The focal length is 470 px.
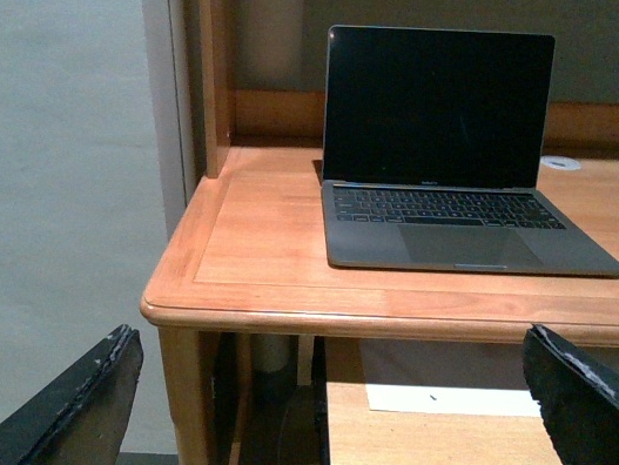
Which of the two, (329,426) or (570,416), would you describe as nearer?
(570,416)

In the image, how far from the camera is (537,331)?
3.86 inches

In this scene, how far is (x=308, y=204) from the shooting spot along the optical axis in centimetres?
56.3

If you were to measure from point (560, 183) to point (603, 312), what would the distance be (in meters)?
0.310

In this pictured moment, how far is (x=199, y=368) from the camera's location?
0.457m

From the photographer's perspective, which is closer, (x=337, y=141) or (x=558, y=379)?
(x=558, y=379)

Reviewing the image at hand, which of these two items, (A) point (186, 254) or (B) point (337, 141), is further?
(B) point (337, 141)

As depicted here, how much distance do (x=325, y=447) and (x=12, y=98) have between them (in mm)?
571

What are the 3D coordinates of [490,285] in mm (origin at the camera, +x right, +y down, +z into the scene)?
(161, 48, 423)

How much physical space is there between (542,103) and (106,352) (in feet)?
2.171

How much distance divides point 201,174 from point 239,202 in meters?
0.155

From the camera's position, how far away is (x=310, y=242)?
482 mm

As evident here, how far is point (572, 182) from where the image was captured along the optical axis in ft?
2.171

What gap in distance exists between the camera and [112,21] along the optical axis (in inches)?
21.94

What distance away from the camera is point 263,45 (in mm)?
768

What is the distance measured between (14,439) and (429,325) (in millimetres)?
336

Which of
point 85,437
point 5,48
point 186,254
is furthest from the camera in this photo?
point 5,48

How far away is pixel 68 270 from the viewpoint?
2.332 ft

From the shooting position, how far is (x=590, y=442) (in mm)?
81

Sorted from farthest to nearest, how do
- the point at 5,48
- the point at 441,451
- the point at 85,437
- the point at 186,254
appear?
the point at 5,48, the point at 186,254, the point at 441,451, the point at 85,437

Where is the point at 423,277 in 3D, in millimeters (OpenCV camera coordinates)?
(103, 41, 430)

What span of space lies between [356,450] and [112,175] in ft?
1.633

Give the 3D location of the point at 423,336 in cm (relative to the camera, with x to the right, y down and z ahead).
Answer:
(9.1, 8.3, 37.4)
